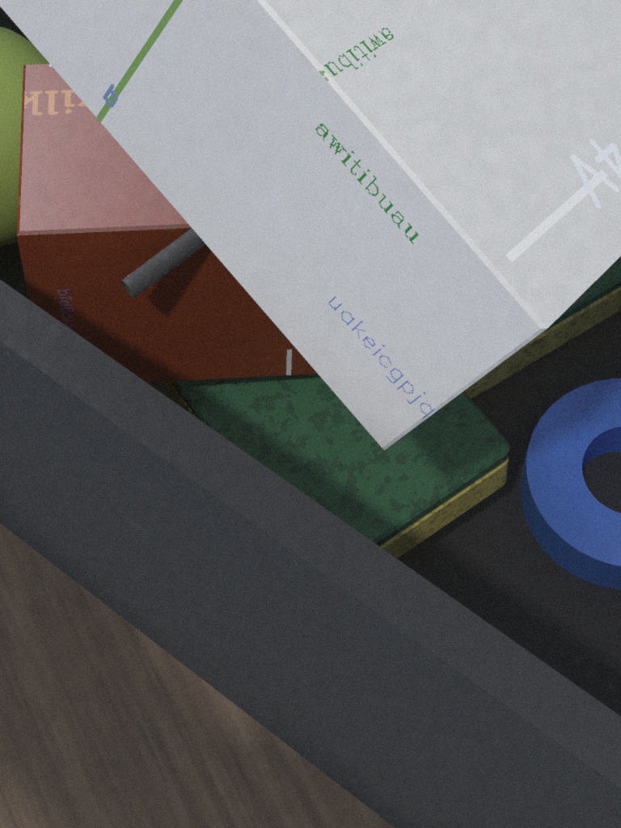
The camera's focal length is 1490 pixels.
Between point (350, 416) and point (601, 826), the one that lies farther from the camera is point (350, 416).
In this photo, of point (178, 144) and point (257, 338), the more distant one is point (257, 338).
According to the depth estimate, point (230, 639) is 40.6 centimeters from the camera.
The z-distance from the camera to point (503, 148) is 29.4 centimeters.
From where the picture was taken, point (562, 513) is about 47.3 centimeters away.
